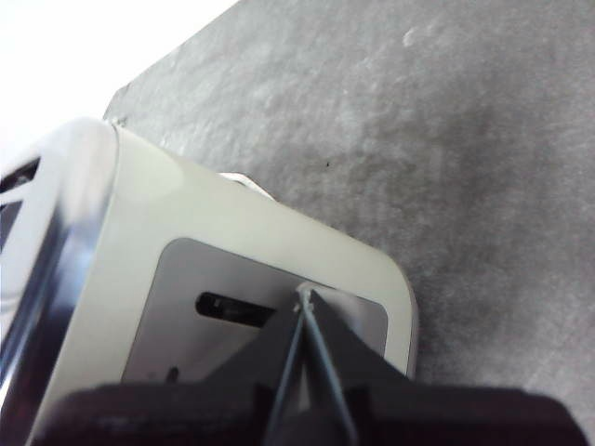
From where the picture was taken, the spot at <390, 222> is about 26.6 cm away.
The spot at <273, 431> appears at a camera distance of 7.7 cm.
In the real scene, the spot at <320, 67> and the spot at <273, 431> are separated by 35.6 cm, point to point.
